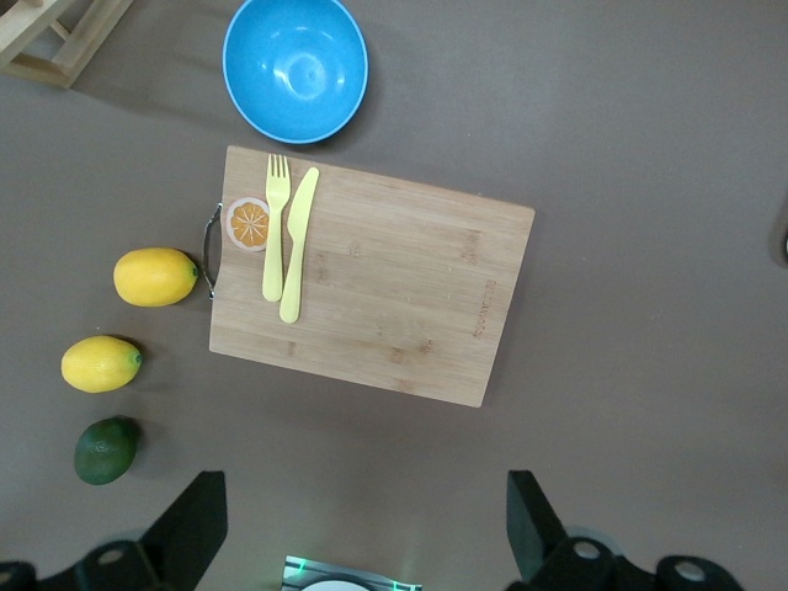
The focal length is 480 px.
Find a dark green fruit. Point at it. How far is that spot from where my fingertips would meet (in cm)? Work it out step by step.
Where the fingertips would meet: pixel (368, 481), depth ≈ 16.4 cm
Dark green fruit: pixel (106, 450), depth ≈ 55.6 cm
Forward = object depth − fingertip depth = 55.6 − 16.4 = 39.2 cm
Right of the fingertips ≈ -33.2 cm
Down from the fingertips ≈ 11.3 cm
Distance = √(forward² + right² + down²) = √(39.2² + (-33.2)² + 11.3²) = 52.6 cm
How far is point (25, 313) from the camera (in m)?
0.569
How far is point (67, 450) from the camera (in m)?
0.620
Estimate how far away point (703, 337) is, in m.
0.541
